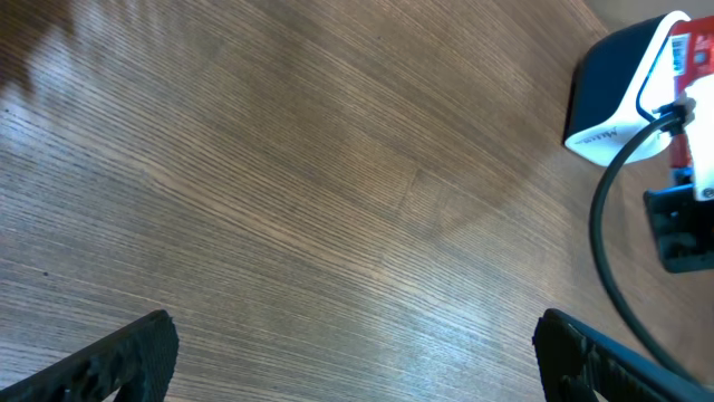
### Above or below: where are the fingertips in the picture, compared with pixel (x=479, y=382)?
In the picture, the fingertips are above pixel (x=479, y=382).

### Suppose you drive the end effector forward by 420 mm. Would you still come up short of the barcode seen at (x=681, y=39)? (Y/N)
N

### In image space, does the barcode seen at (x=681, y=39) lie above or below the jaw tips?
The barcode seen at (x=681, y=39) appears above the jaw tips in the 2D image.

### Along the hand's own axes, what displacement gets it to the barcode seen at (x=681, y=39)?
The fingertips will meet the barcode seen at (x=681, y=39) after a gripper-frame move of 26.9 cm to the right, 6.2 cm up and 25.7 cm forward.

